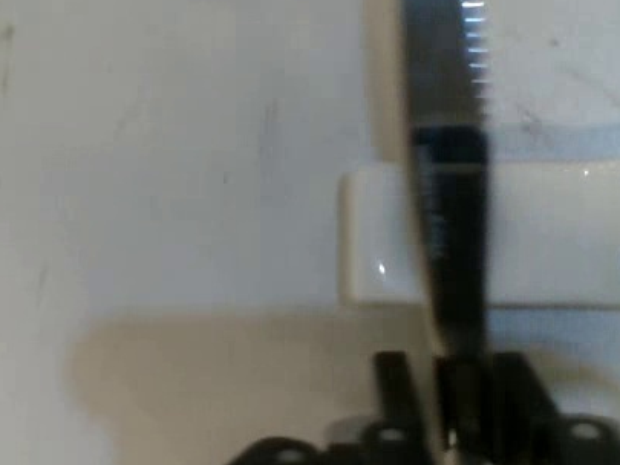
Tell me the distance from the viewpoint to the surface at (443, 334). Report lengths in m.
Estimated at 0.179 metres.
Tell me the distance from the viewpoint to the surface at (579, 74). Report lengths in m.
Estimated at 0.210 metres.
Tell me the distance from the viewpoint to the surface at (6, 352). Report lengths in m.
Estimated at 0.225 metres.
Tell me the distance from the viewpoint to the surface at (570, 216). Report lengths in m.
Estimated at 0.194 metres.
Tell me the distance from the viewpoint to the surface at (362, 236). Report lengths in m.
Estimated at 0.202 metres.
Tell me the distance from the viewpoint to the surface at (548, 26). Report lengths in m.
Estimated at 0.211 metres.
